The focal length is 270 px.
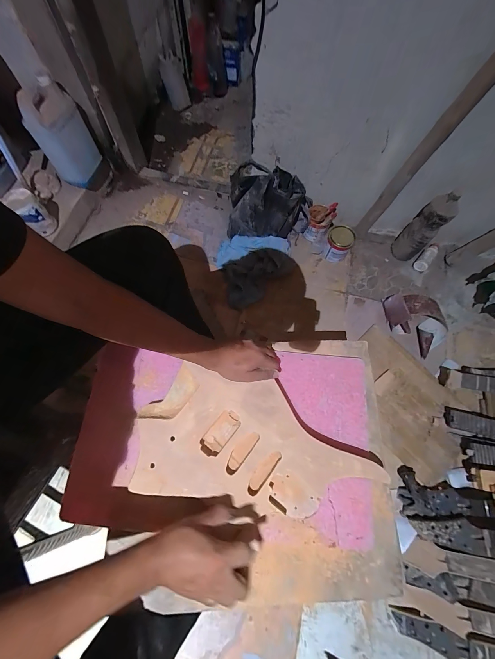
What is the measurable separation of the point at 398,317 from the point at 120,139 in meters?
1.29

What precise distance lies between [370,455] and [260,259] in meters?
0.75

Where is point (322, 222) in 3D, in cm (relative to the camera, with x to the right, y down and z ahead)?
(30.5, -43.5, 108.0)

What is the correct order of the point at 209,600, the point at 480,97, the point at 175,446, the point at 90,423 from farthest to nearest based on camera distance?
the point at 480,97, the point at 90,423, the point at 175,446, the point at 209,600

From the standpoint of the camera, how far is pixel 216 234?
1183mm

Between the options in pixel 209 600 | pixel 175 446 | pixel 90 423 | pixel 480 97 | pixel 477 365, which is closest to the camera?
pixel 209 600

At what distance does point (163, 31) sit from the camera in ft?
3.81

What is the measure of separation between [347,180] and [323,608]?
4.789 feet

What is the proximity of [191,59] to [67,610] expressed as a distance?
1.99 meters

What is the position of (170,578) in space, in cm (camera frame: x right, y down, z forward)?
(-9.5, 30.8, 32.7)

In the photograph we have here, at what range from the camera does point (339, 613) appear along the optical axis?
743 mm

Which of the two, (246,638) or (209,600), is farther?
(246,638)

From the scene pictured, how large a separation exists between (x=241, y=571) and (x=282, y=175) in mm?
1039

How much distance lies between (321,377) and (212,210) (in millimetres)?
1011

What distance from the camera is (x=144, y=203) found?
4.097 feet

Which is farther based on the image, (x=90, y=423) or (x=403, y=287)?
(x=403, y=287)

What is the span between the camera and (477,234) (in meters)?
1.03

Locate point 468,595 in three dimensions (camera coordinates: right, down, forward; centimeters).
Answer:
(58.3, 70.2, 69.8)

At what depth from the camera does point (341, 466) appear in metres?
0.45

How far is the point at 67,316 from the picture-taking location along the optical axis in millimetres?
316

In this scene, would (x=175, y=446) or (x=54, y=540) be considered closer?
(x=175, y=446)

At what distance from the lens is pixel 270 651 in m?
0.69

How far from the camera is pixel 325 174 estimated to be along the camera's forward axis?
1.05 meters
